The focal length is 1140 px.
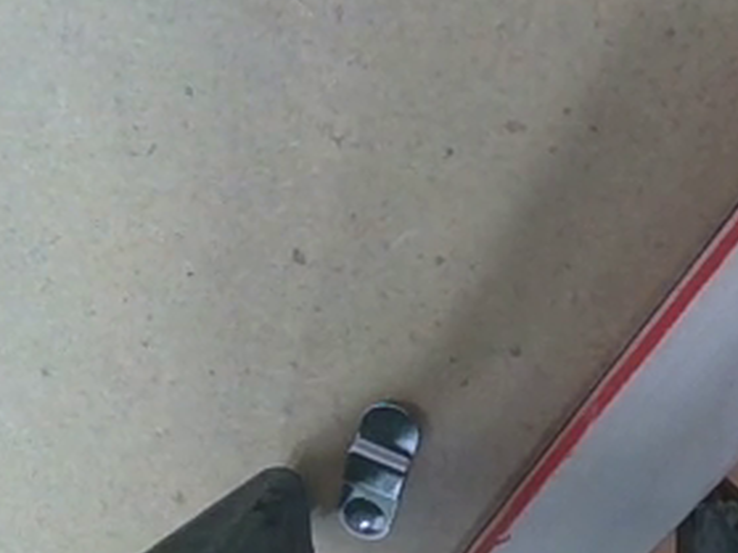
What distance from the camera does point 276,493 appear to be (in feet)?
0.437

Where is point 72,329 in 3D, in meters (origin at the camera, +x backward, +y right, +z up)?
(-0.153, -0.037, -0.007)

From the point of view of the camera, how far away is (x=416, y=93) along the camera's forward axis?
124 mm

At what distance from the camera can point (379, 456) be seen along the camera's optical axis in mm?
145

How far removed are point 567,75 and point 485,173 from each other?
0.014 metres

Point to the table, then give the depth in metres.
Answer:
(498, 496), 0.145 metres

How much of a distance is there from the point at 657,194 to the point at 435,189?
0.025 metres

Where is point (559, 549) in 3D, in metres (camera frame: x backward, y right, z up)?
(-0.131, 0.023, -0.032)

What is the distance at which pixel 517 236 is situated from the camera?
12.8cm

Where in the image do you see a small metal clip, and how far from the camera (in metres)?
(379, 467), 0.145 metres

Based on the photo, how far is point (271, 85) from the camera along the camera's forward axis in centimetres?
12.9

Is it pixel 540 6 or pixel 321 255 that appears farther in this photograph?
pixel 321 255

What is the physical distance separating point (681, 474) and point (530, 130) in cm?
4.1

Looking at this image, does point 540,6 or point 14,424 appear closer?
point 540,6

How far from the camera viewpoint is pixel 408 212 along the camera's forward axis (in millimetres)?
131

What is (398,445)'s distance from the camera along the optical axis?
144 millimetres

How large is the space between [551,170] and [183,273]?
4.8cm

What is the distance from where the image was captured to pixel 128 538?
0.551 feet
